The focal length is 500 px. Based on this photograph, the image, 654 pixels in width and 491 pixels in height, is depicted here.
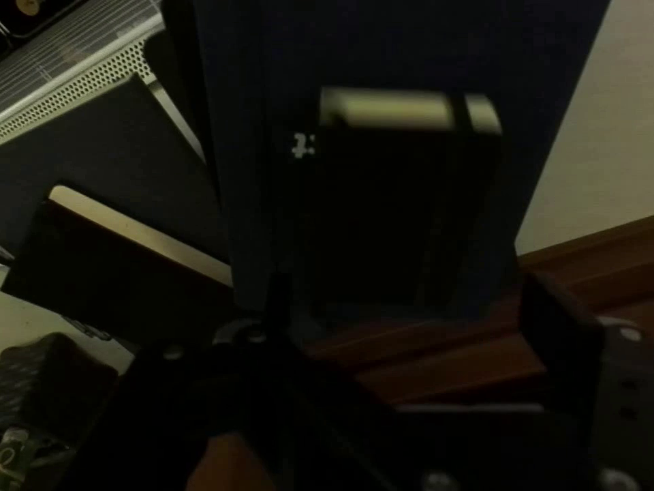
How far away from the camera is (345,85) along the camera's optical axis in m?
0.186

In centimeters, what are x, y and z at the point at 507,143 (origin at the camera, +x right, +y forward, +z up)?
(7.2, 20.2, 4.1)

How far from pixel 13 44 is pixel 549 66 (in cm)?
22.9

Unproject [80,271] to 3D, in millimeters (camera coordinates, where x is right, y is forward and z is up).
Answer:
(-142, 286, -15)

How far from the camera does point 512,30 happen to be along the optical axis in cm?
17.2

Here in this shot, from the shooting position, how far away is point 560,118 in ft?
0.637

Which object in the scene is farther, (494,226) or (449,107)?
(494,226)

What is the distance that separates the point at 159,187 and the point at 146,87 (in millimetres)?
54

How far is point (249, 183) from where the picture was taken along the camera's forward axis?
0.217m

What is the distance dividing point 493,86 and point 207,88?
0.350 feet

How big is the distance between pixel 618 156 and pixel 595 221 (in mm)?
43

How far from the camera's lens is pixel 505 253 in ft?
0.795

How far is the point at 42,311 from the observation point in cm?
35.8

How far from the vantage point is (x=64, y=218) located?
26.4 cm

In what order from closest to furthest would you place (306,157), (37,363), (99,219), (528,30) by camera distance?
1. (528,30)
2. (306,157)
3. (99,219)
4. (37,363)

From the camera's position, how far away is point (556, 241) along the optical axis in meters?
0.296

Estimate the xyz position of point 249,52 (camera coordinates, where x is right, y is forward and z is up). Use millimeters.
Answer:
(-28, 178, 69)

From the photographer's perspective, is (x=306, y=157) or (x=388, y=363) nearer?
(x=306, y=157)

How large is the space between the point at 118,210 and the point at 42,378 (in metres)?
0.164

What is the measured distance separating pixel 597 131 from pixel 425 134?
0.122 metres

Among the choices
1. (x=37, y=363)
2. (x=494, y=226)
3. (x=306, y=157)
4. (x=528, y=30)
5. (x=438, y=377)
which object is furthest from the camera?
(x=37, y=363)

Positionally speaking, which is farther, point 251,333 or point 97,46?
point 97,46

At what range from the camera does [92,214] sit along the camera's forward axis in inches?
10.45
